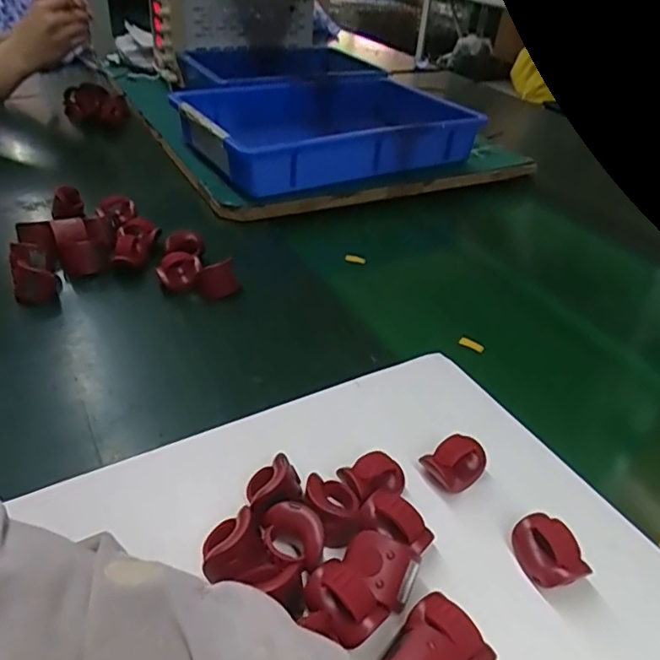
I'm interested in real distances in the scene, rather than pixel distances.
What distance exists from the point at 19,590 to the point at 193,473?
0.619ft

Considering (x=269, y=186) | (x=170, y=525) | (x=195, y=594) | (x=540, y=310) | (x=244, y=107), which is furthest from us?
(x=540, y=310)

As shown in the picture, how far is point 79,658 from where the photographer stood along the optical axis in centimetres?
21.1

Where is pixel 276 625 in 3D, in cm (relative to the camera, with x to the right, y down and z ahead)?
(-2.2, 12.3, 24.0)

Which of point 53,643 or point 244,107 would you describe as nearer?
point 53,643

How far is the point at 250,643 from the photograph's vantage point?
23.3 cm

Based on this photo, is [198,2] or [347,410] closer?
[347,410]

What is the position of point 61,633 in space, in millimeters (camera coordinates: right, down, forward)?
(-101, 114, 216)

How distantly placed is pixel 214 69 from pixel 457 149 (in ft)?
1.487

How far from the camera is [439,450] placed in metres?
0.364

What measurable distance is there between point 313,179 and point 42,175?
41.7 centimetres

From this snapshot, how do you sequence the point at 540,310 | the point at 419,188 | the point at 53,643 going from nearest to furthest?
the point at 53,643 → the point at 419,188 → the point at 540,310

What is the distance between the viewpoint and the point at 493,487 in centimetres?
37.4

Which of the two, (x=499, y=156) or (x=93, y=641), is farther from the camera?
(x=499, y=156)

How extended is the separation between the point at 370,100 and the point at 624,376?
0.937 m

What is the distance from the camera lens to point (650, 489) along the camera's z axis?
1413 millimetres

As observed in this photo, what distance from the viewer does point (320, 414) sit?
44.2 cm

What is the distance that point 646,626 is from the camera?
1.103 feet

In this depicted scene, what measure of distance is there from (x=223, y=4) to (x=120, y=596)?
3.095ft

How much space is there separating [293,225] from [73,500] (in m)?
0.400

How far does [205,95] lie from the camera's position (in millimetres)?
799

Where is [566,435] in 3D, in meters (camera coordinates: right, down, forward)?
(0.607, 0.269, 1.479)

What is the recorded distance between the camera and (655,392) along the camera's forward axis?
1.383 meters
